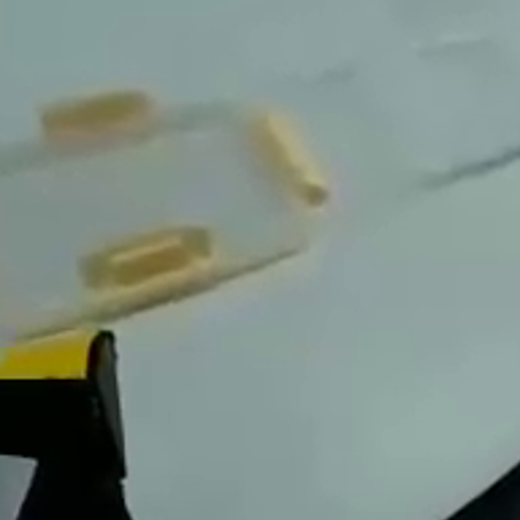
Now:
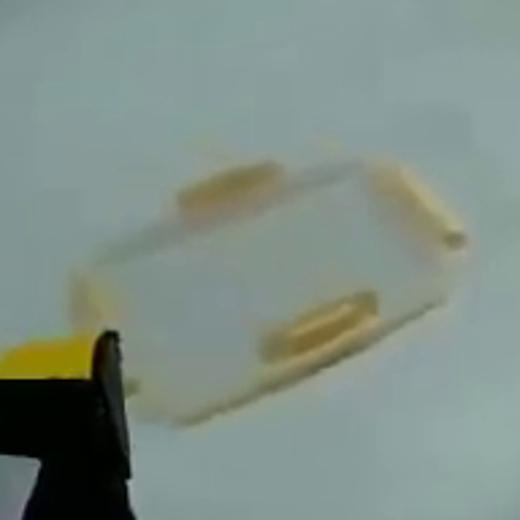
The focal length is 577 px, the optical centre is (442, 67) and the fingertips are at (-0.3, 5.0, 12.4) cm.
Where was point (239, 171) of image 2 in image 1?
[104, 98]
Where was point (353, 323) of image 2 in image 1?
[183, 260]
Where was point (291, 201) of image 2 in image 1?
[159, 138]
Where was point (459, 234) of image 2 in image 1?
[320, 189]
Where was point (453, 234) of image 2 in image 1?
[314, 188]
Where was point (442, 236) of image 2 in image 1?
[303, 190]
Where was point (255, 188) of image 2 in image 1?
[122, 120]
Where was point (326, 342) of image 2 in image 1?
[156, 275]
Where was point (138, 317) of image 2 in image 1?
out of view
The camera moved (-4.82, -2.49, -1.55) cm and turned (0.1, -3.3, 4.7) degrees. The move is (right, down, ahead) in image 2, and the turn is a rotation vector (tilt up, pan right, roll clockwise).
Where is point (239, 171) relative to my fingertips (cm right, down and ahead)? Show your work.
Match in image 1: (104, 98)
Lens distortion: too large to triangulate
Estimated depth: about 27.6 cm
Right of the camera: about -10.3 cm
Down from the camera: about 5.3 cm
Offset = (right, down, depth) - fingertips = (-10.3, 5.3, 27.6) - (-0.3, 5.0, 12.4) = (-10.0, 0.3, 15.2) cm
Between the fingers? no
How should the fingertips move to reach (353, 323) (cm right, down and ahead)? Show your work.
Match in image 1: (183, 260)
Lens distortion: too large to triangulate
Estimated depth: about 23.5 cm
Right of the camera: about -3.9 cm
Down from the camera: about 11.3 cm
Offset = (right, down, depth) - fingertips = (-3.9, 11.3, 23.5) - (-0.3, 5.0, 12.4) = (-3.6, 6.3, 11.1) cm
Between the fingers? no
